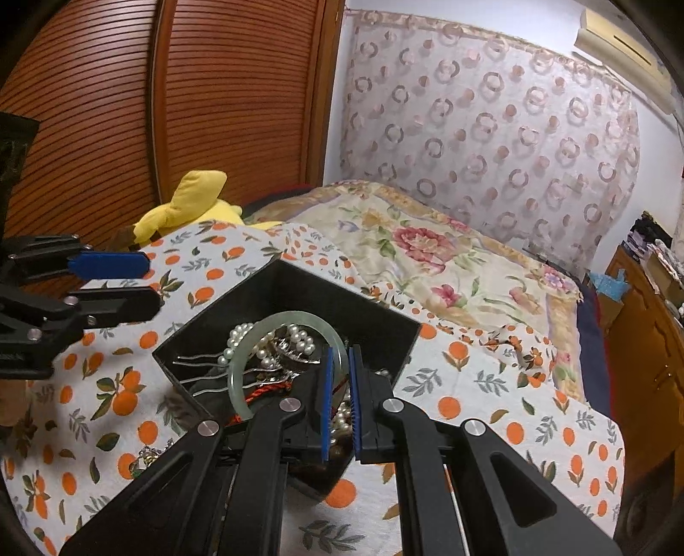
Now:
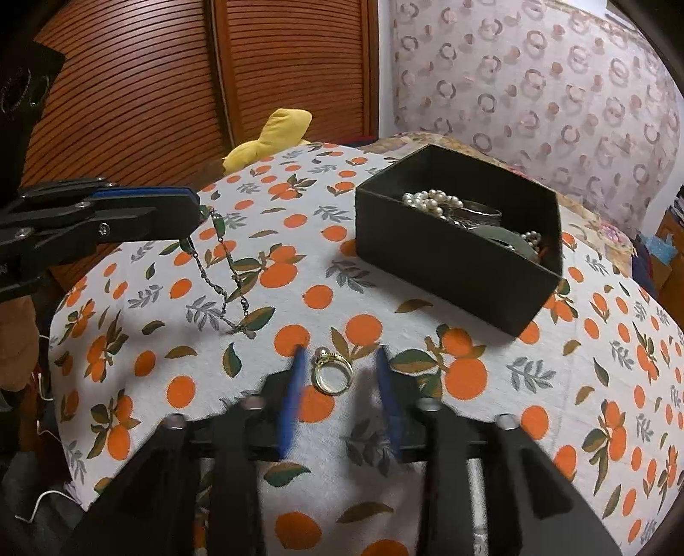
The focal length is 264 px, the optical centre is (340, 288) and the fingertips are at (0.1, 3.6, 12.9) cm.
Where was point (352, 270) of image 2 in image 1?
[176, 409]
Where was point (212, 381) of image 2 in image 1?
[84, 483]
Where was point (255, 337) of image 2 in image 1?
[106, 457]
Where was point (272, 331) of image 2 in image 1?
[117, 455]
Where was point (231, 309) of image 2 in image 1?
[93, 427]
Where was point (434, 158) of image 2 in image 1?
[281, 277]
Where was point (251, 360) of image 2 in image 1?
[105, 475]
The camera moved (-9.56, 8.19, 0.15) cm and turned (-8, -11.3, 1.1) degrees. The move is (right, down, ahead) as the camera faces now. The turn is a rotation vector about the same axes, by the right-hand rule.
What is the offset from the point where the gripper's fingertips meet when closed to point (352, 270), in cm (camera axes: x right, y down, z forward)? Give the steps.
In image 1: (176, 409)
Lens distortion: too large to triangulate
Depth by eye ≈ 18.4 cm
Right of the camera = (x - centre x) * depth / focal length = (352 - 340) * 18.4 / 264 = 0.8 cm
Down from the camera = (y - centre y) * depth / focal length = (270 - 288) * 18.4 / 264 = -1.3 cm
From the fingertips = (right, down, depth) - fingertips = (0.8, -1.3, 18.4) - (0.1, 3.6, 12.9) = (0.7, -4.9, 5.5) cm
Is that point where the fingertips would close? no
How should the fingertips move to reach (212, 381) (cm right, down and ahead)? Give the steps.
In image 1: (84, 483)
Lens distortion: too large to triangulate
Depth by eye ≈ 13.2 cm
Right of the camera ≈ -7.4 cm
Down from the camera ≈ 5.3 cm
From the fingertips = (right, down, depth) - fingertips = (-7.4, 5.3, 13.2) - (0.1, 3.6, 12.9) = (-7.5, 1.7, 0.3) cm
Is that point where the fingertips would close? no
